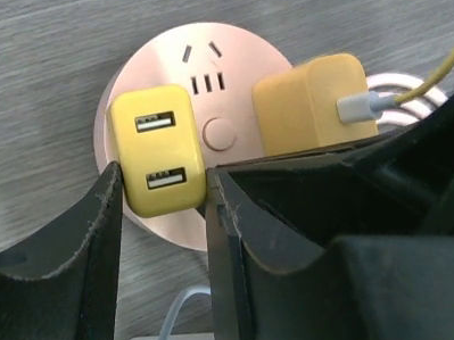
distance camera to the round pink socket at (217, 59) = 195 mm.
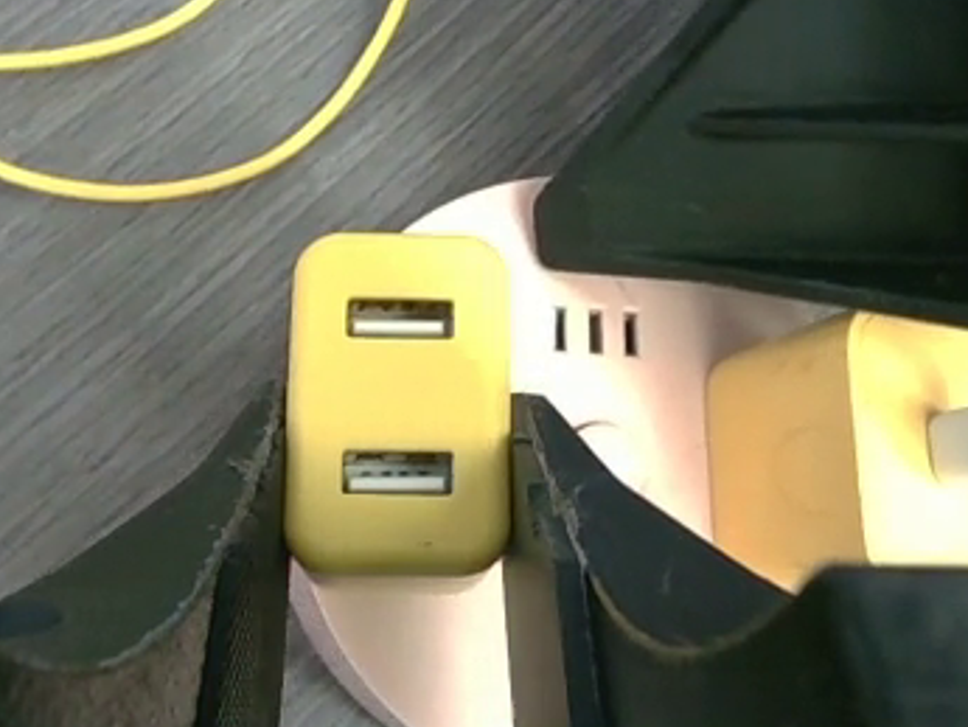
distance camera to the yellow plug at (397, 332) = 129 mm.
